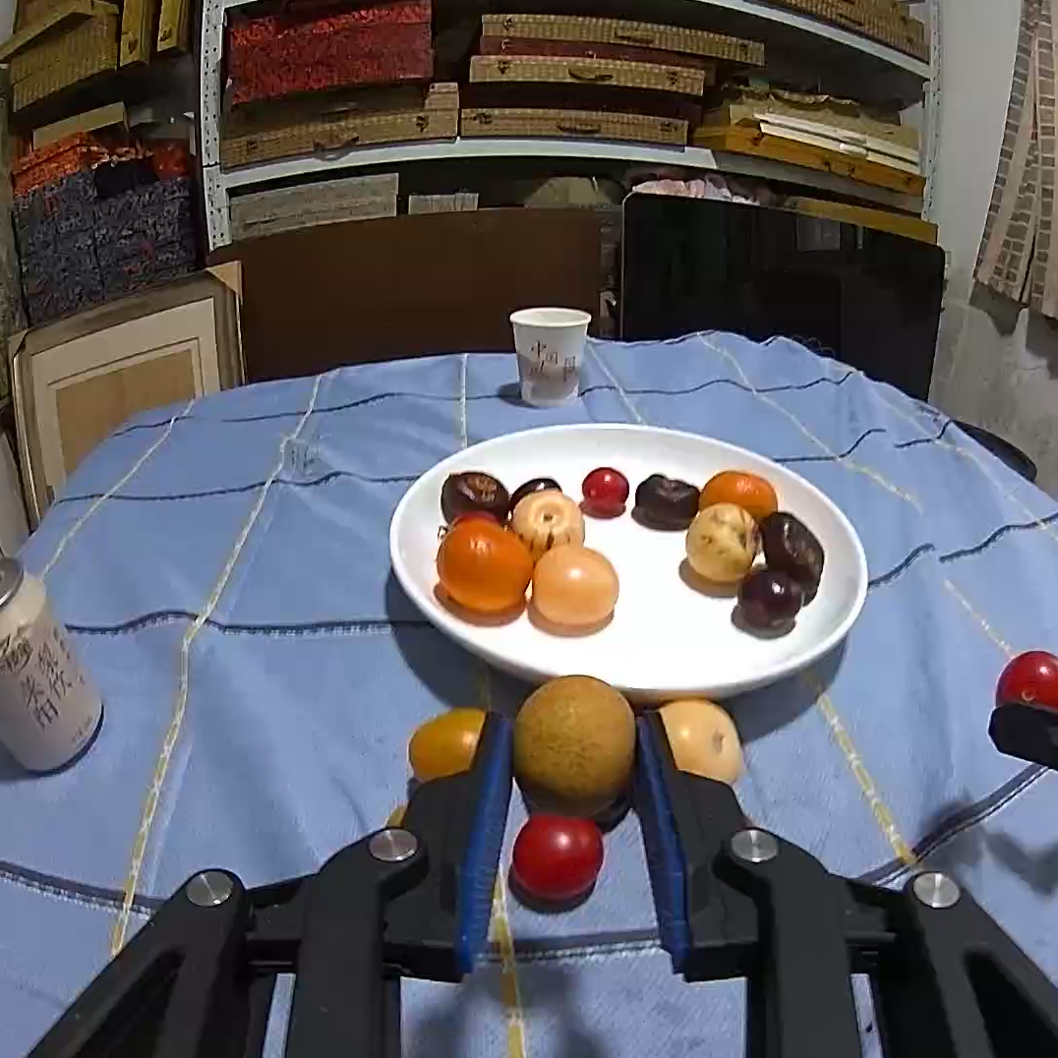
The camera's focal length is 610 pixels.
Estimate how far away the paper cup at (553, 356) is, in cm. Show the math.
Physical size ≈ 5.8 cm
Edge pixels: (517, 356), (582, 356)
Size in the image = 582 − 517 = 65 px
Depth = focal length × physical size ÷ size in the image = 610 × 5.8 ÷ 65 = 54.4 cm
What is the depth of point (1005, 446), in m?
1.315
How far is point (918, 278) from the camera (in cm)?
134.2
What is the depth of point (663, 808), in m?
0.090
